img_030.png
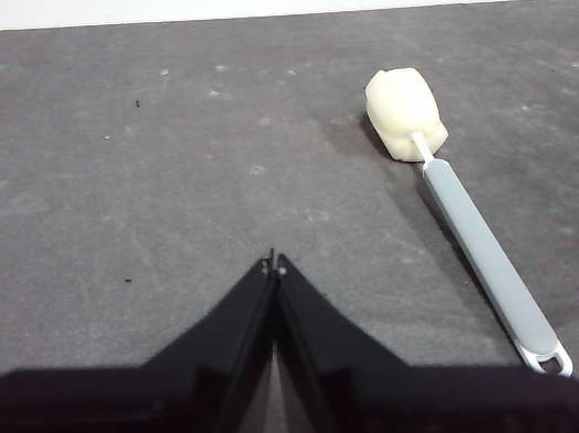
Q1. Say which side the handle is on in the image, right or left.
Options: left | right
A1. right

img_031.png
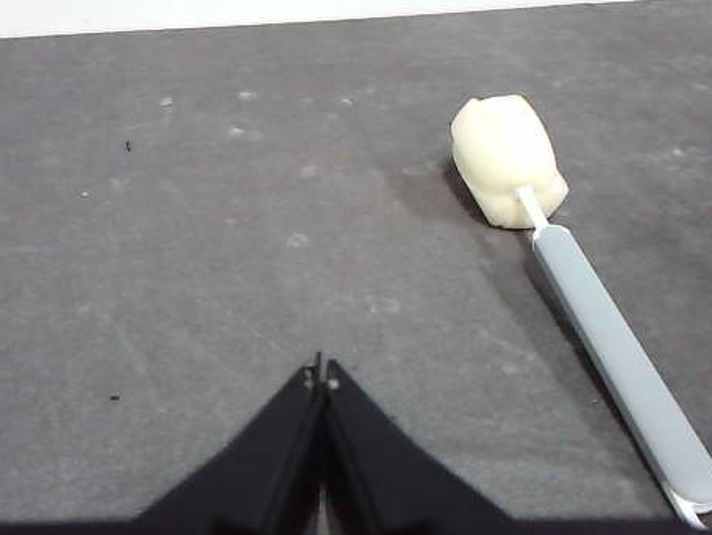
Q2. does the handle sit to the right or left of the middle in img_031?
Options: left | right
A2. right

